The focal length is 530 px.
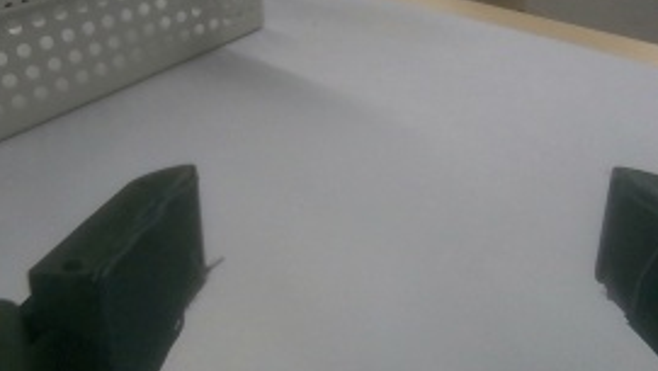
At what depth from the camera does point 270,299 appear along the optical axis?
244 mm

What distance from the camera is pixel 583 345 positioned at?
0.710ft

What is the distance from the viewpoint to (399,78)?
402 millimetres

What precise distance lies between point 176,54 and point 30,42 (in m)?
0.109

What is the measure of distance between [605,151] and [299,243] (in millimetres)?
199

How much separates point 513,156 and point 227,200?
17.4 centimetres

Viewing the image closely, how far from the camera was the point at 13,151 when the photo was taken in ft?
1.132

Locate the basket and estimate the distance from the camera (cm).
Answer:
(20, 25), 33.0 cm

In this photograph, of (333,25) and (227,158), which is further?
(333,25)

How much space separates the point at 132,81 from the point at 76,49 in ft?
0.162

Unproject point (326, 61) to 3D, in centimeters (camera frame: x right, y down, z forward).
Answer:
(-0.1, -10.2, 43.0)

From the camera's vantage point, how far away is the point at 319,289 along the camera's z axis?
24.7 cm

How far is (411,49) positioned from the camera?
44.3 cm

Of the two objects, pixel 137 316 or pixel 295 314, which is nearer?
pixel 137 316

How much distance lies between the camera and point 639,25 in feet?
5.234

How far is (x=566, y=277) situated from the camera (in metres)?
0.244

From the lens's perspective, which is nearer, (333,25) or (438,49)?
(438,49)

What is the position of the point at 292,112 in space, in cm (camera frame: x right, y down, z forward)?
(-2.5, -5.2, 37.1)
